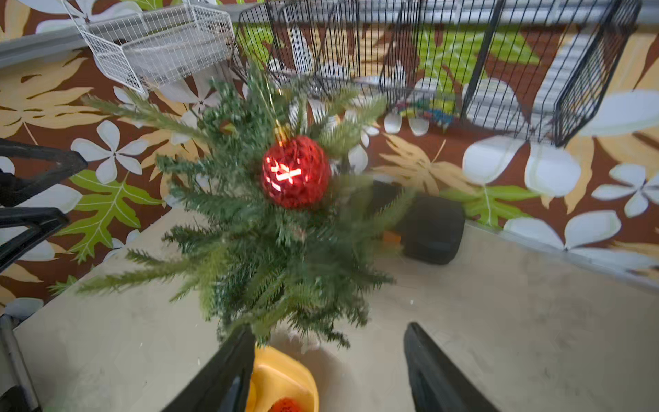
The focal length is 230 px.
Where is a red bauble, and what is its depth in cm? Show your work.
Location: (296, 163)
Endpoints: (263, 185), (328, 162)
Span in pixels = sqrt((328 - 263)^2 + (185 - 162)^2) = 69 px
Real span: about 5.3 cm
Distance from the camera = focal length * real span / span in pixels = 230 * 5.3 / 69 = 17.7 cm
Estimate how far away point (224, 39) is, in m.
0.575
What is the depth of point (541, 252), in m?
0.481
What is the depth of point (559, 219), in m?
0.464
